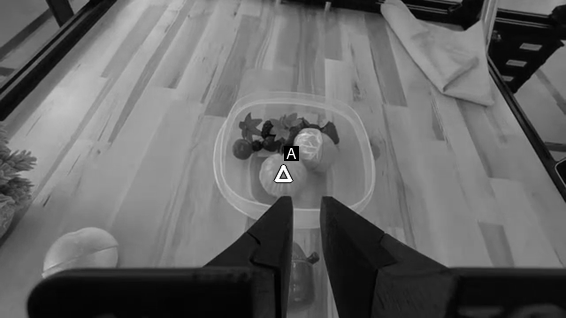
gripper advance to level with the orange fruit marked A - 7.3 inches
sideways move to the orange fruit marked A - Left 0.5 inches
